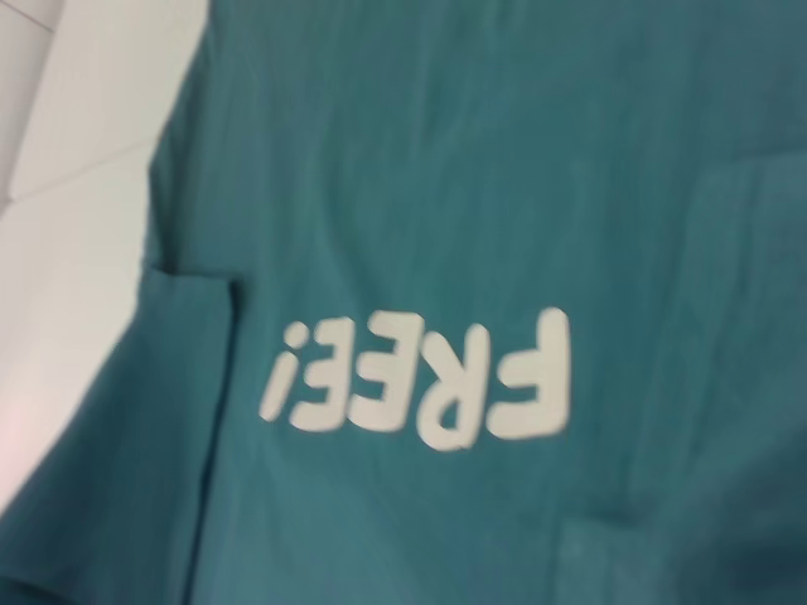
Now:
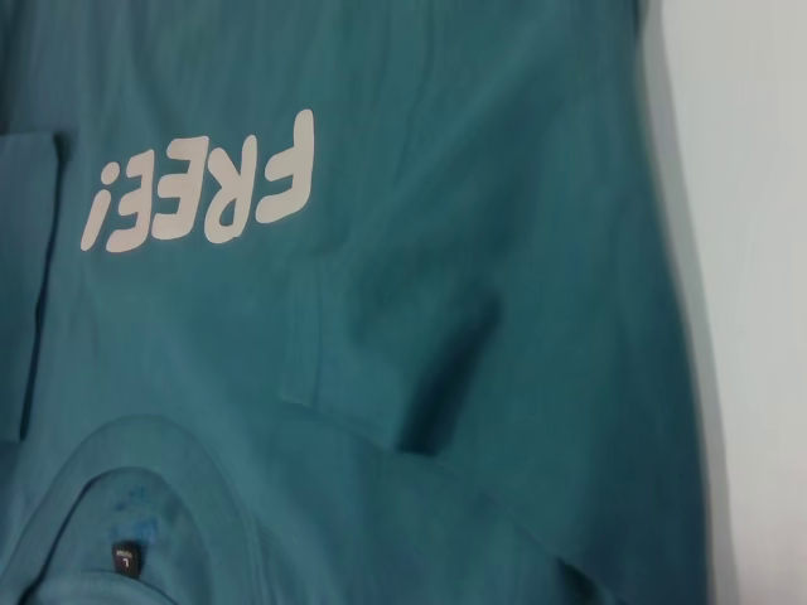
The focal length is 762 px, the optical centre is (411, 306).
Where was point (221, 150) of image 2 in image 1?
[439, 336]
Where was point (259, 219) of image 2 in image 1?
[492, 431]
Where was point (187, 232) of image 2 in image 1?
[395, 426]
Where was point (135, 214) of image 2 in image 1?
[327, 389]
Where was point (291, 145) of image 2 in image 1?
[535, 347]
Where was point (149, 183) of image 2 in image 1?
[345, 356]
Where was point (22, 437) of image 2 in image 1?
out of view
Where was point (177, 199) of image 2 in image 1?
[381, 383]
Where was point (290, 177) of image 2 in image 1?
[535, 386]
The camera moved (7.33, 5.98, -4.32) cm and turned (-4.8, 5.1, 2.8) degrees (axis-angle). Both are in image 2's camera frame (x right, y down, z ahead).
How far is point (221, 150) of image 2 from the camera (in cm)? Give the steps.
In image 1: (439, 336)
Lens distortion: small
With the camera's turn undone = (439, 336) rotated by (4.8, -5.1, -2.8) degrees = (371, 272)
Parallax in x = 371 - 221 = 150 px
Pixels from centre = 371 - 411 = -40 px
Depth = (focal length * move right - pixels from centre * move ahead) / parallax = (762 * 7.33 - (-40) * (-4.32)) / 150 = (5585.46 - 172.8) / 150 = 5412.66 / 150 = 36.1 cm
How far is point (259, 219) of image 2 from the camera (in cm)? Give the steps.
In image 1: (492, 431)
Lens distortion: small
With the camera's turn undone = (492, 431) rotated by (4.8, -5.1, -2.8) degrees = (428, 363)
Parallax in x = 428 - 259 = 169 px
Pixels from centre = 428 - 411 = 17 px
Depth = (focal length * move right - pixels from centre * move ahead) / parallax = (762 * 7.33 - 17 * (-4.32)) / 169 = (5585.46 - (-73.44)) / 169 = 5658.9 / 169 = 33.5 cm
